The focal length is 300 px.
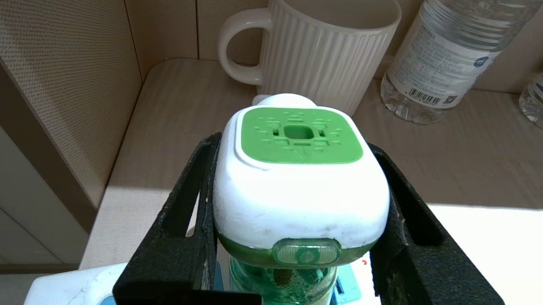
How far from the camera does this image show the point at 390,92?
0.296m

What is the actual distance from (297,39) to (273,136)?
0.463 ft

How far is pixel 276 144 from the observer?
8.7 cm

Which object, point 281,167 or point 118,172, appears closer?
point 281,167

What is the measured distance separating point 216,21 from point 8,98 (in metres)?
0.194

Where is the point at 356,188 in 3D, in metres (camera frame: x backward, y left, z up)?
(-0.079, -0.021, -0.009)

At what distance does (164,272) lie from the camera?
0.216 ft

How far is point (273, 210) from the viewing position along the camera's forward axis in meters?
0.075

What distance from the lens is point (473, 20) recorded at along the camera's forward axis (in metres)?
0.221

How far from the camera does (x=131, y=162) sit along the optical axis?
23.1 centimetres

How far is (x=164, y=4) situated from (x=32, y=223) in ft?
1.499

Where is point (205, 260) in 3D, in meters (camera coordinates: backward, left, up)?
(-0.077, 0.017, -0.028)

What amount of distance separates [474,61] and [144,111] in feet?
0.888

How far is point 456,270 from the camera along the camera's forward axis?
69mm

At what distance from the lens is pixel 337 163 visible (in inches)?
3.23

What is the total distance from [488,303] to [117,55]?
250 millimetres

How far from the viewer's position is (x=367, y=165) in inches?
3.30

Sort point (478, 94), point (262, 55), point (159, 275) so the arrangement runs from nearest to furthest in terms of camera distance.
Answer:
point (159, 275) < point (262, 55) < point (478, 94)

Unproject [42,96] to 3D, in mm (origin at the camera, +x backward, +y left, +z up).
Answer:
(-137, 105, 26)

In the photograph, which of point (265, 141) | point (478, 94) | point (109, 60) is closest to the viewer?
point (265, 141)

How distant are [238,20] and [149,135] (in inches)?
4.53

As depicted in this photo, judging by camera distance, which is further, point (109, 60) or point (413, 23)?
point (413, 23)

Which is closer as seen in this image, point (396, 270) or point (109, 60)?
point (396, 270)
